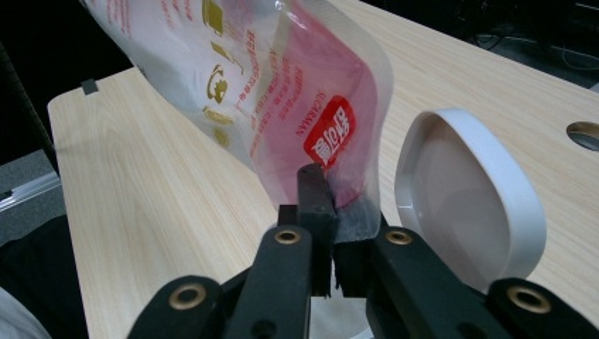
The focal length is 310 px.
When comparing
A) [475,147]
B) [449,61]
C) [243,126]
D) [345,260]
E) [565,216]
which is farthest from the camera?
[449,61]

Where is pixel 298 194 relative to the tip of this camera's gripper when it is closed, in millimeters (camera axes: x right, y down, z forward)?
(-9, -1, -23)

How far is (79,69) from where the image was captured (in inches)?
39.78

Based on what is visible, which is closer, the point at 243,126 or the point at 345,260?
the point at 345,260

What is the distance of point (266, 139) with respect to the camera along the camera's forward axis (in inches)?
5.86

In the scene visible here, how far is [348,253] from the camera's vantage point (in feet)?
0.26

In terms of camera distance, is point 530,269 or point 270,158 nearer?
point 530,269

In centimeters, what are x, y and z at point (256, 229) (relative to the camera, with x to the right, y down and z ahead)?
(-4.1, 5.7, 29.7)

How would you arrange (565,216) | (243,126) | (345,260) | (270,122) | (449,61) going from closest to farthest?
(345,260), (270,122), (243,126), (565,216), (449,61)

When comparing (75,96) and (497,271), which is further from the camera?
(75,96)

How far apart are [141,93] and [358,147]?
0.48 m

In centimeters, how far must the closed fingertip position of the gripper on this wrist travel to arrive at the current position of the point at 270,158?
4.8

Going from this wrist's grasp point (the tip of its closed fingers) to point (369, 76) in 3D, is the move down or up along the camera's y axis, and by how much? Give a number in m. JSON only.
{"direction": "up", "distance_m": 0.035}

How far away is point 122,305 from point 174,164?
0.16 m

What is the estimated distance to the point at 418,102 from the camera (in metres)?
0.40

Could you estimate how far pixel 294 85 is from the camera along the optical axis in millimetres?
114

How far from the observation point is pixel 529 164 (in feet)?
1.04

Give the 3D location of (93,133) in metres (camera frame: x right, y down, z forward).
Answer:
(-0.283, -0.051, 0.421)

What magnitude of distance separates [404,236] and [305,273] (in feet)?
0.09

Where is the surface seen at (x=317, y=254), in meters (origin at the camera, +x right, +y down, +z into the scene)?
(0.005, 0.022, 0.081)

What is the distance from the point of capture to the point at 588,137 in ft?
1.12

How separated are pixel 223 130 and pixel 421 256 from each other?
0.436 ft

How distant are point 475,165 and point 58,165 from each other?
0.46m

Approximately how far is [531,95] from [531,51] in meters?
1.51

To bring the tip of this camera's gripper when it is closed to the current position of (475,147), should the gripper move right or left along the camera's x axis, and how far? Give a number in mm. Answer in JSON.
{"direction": "right", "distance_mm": 50}

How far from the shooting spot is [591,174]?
11.91 inches

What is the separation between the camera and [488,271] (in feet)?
0.36
